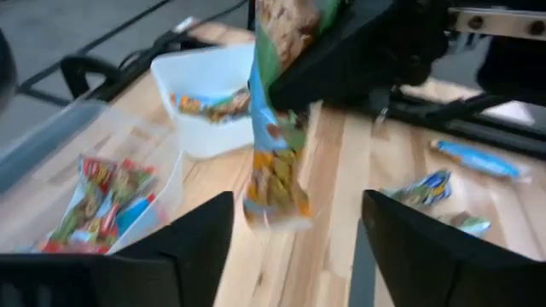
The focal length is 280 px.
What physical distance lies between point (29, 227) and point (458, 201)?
0.515m

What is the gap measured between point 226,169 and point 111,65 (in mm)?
258

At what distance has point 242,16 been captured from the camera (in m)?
2.814

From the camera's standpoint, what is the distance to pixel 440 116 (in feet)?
1.509

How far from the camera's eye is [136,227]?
251 millimetres

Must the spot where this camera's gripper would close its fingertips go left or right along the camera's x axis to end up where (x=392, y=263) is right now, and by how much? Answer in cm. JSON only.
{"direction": "right", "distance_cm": 2.6}

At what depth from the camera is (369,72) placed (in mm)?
130

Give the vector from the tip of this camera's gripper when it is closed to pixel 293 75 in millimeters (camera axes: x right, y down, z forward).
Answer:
(-3, -52, 3)

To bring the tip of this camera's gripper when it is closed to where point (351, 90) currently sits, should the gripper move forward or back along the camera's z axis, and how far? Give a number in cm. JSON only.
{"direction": "forward", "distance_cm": 2.1}

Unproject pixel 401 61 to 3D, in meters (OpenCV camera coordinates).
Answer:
(0.061, -0.046, 0.133)

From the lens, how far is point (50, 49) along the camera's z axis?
203.6cm

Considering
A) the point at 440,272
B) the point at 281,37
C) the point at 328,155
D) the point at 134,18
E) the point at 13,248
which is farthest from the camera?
the point at 134,18

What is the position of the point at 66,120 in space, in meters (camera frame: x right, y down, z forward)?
(-0.232, -0.040, 0.303)

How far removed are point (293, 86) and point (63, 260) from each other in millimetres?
97

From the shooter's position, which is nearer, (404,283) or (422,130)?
(404,283)

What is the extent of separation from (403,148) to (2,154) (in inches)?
20.37

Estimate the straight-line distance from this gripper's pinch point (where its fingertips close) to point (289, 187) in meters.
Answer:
0.020

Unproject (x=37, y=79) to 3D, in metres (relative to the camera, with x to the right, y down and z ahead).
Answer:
(-1.550, -0.502, 1.785)

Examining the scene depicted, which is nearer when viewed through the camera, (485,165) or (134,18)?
(485,165)

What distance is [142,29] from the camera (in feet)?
7.903

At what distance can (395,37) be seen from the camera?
12.6 cm

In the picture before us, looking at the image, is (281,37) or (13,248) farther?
(13,248)

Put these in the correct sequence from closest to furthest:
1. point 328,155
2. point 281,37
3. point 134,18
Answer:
1. point 281,37
2. point 328,155
3. point 134,18

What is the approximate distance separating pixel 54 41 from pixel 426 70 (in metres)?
2.794

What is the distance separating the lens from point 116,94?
43.7cm

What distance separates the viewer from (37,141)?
12.11 inches

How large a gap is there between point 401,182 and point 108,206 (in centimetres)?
36.2
